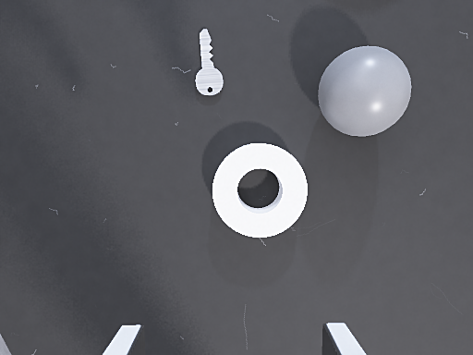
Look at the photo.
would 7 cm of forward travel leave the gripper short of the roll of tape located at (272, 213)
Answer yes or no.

yes

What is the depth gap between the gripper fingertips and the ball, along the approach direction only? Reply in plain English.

8.2 cm in the pointing direction.

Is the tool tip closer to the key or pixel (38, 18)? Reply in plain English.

The key is nearest.

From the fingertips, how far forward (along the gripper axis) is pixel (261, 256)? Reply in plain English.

Approx. 13.7 cm.

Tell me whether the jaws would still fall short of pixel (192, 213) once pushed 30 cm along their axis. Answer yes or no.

no

